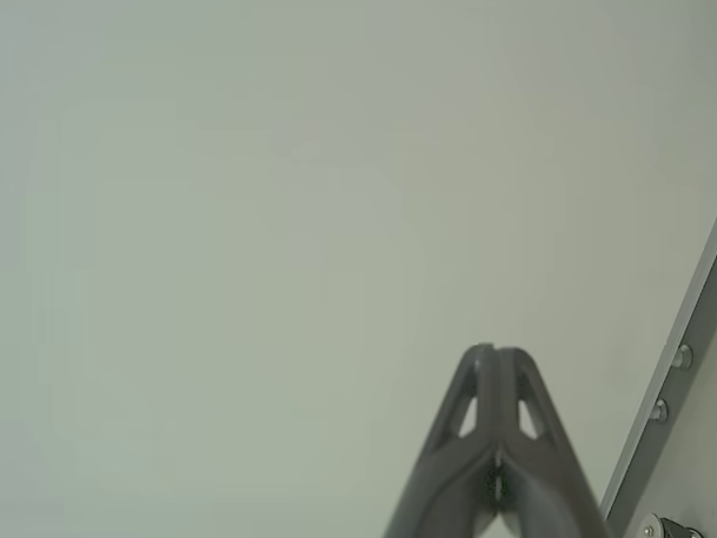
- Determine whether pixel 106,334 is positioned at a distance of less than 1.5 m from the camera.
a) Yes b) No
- a
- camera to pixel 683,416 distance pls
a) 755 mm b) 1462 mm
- a
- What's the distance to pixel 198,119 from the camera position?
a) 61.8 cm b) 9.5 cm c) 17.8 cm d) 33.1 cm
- a
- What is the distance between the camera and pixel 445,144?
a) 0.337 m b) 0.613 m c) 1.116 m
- b
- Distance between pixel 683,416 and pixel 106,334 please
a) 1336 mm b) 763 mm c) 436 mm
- b
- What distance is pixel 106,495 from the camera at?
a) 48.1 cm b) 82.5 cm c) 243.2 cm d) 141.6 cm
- b
